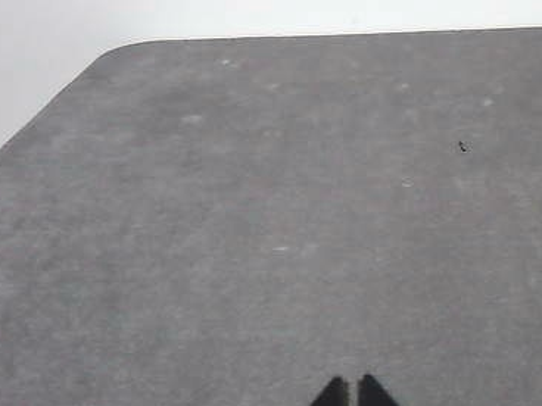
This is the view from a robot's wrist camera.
How far away from the viewer does pixel (x=433, y=241) sit?
=> 0.363 m
Give an estimate of the distance between pixel (x=520, y=278) and pixel (x=393, y=34).
=> 0.422 m
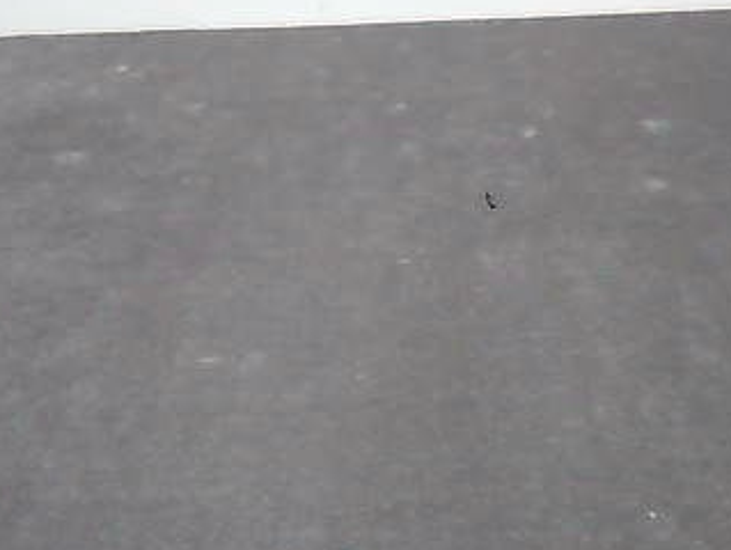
How far away from the viewer does pixel (x=445, y=14) sit?
=> 0.705 m
Give an estimate of the distance between pixel (x=445, y=532) and pixel (x=560, y=493).
=> 0.038 m
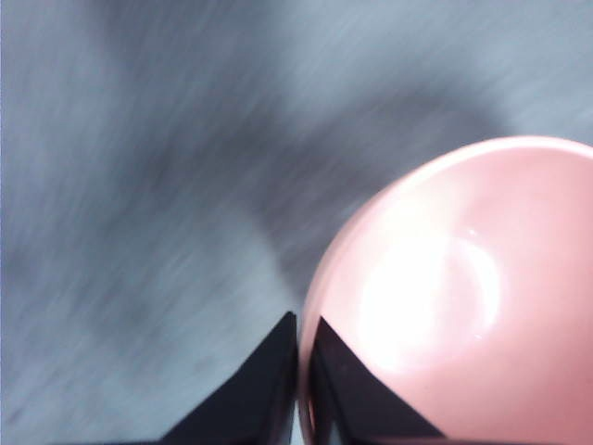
How far away from the viewer does pixel (x=214, y=382) sit?
=> 0.174 m
Give an estimate of the distance between pixel (x=334, y=43) and pixel (x=109, y=383).
=> 0.166 m
